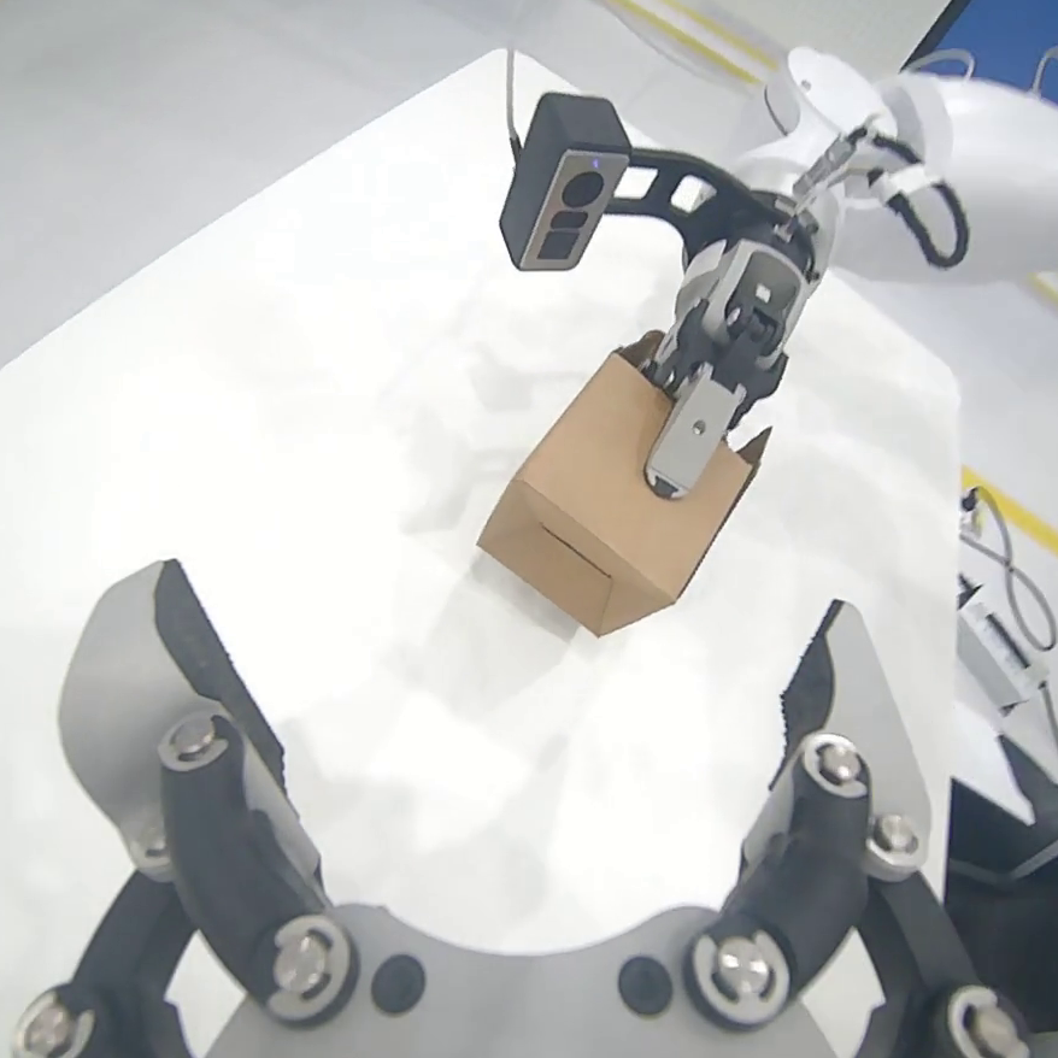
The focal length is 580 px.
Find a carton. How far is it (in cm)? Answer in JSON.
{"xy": [588, 509], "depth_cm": 23.3}
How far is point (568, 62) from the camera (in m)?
1.889
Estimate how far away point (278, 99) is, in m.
1.342
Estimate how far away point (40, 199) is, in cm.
102.3
